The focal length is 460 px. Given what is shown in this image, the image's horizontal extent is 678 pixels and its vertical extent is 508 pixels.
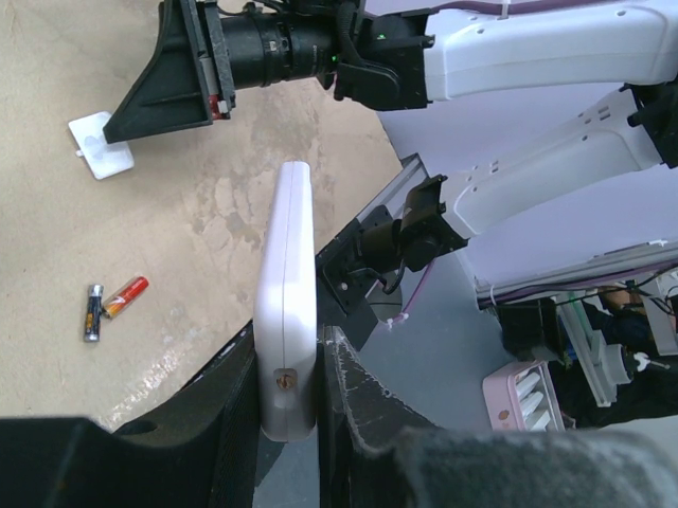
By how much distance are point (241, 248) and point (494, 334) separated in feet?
2.032

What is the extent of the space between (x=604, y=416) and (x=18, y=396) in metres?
1.622

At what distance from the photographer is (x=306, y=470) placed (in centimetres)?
44.3

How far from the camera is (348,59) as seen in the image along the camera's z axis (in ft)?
1.209

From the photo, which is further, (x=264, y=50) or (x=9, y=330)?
(x=264, y=50)

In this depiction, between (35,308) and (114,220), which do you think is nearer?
(35,308)

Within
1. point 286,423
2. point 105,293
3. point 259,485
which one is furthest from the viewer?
point 105,293

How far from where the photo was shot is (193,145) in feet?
1.463

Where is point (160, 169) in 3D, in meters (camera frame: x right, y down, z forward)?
(-0.163, -0.077, 0.409)

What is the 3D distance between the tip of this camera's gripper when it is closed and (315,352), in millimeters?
31

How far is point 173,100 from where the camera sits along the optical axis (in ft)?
1.135

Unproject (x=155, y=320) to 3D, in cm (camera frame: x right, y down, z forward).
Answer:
(-15.2, 5.5, 36.8)

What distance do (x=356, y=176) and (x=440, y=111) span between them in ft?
0.717

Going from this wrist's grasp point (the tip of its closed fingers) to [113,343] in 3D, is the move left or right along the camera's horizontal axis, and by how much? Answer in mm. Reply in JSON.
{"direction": "left", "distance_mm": 158}

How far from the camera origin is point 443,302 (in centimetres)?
76.5

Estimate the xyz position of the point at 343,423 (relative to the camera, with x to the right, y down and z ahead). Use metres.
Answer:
(0.001, 0.028, 0.074)

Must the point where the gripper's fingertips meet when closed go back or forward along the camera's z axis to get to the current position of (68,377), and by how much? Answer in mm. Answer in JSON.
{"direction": "forward", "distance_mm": 159}

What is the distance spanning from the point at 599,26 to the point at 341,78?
0.187 m

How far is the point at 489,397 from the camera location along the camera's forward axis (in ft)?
2.594

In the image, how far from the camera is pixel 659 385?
4.591 feet

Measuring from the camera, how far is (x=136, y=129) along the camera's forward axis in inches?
13.56

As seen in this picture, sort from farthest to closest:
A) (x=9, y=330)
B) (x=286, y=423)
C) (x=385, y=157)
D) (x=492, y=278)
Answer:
(x=492, y=278)
(x=385, y=157)
(x=9, y=330)
(x=286, y=423)

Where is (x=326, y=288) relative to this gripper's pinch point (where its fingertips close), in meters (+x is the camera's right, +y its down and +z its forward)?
(-0.001, 0.015, 0.395)

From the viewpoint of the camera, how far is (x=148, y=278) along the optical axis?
37.3 centimetres

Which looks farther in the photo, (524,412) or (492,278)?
(492,278)

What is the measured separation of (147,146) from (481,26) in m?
0.297

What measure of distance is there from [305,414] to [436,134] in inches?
29.43
